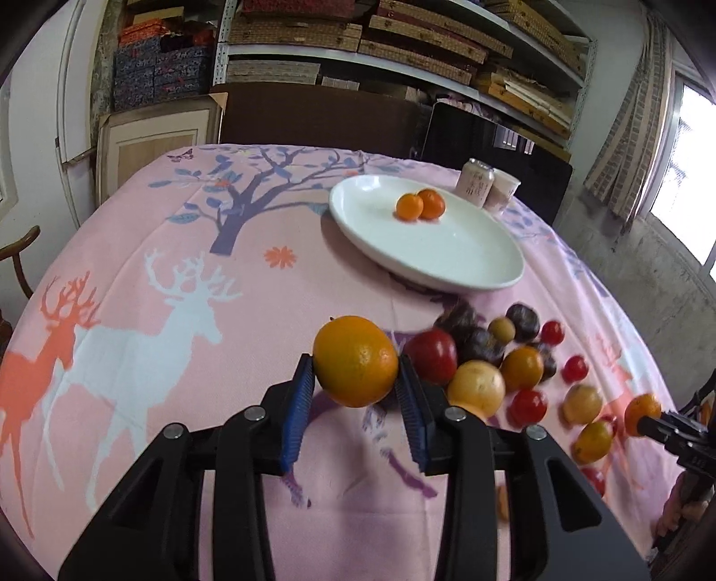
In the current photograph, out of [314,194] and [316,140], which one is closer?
[314,194]

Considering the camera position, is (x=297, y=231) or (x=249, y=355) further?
(x=297, y=231)

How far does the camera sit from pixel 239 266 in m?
0.238

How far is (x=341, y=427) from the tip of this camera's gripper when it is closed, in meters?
0.053

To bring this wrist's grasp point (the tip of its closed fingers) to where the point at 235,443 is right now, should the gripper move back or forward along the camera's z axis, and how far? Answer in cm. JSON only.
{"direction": "back", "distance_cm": 6.8}

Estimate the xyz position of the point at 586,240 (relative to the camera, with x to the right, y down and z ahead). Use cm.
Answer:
(136.8, -32.2, 116.8)

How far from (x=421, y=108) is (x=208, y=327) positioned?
4.018 ft

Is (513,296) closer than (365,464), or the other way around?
(365,464)

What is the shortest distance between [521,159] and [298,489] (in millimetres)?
1508

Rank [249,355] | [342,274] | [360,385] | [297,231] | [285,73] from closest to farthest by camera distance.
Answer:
[360,385] < [249,355] < [342,274] < [297,231] < [285,73]

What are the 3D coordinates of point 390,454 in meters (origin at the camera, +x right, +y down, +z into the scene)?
(0.023, 0.098, 0.147)

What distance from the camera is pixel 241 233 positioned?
274mm

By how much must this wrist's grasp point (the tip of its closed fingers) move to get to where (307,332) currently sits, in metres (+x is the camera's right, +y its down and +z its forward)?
(-0.034, -0.007, 0.072)

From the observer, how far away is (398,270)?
24.3 centimetres

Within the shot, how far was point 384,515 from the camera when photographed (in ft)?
0.383

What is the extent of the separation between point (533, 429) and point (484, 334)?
152 millimetres

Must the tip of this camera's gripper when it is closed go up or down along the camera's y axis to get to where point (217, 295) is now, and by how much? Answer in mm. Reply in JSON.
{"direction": "up", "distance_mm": 35}

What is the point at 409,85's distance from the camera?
3.275ft

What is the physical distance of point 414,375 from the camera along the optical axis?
102mm

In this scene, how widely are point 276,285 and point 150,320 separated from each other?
0.111m

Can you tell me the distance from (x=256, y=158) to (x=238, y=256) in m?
0.300

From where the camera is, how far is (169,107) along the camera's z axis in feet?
2.430

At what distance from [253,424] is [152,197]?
1.241ft

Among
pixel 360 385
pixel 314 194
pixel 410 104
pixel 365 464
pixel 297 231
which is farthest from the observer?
pixel 410 104

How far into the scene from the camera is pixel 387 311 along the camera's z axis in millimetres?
234

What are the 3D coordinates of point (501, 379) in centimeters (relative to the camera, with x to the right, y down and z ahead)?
(10.3, 5.9, 16.6)

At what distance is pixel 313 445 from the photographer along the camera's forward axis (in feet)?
0.467
